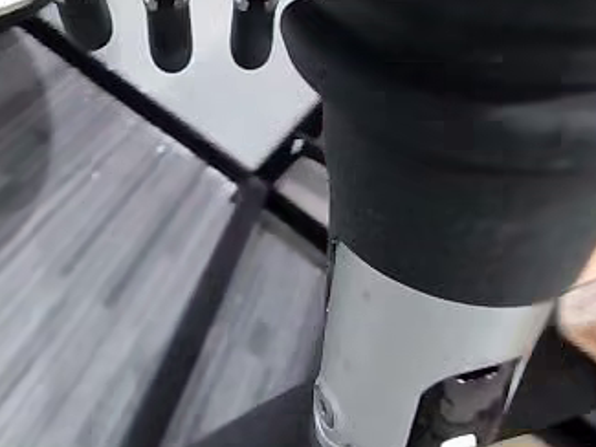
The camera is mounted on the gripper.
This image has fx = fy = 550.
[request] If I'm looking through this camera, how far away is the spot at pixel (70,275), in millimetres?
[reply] 716 mm
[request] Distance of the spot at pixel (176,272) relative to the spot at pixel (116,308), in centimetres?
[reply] 12.1 cm
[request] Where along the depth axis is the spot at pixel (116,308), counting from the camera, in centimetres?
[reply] 73.5 cm
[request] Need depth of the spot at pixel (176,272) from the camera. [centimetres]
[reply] 82.9 cm
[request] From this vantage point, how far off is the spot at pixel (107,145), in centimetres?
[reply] 87.8 cm
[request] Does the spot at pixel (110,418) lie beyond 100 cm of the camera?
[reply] No
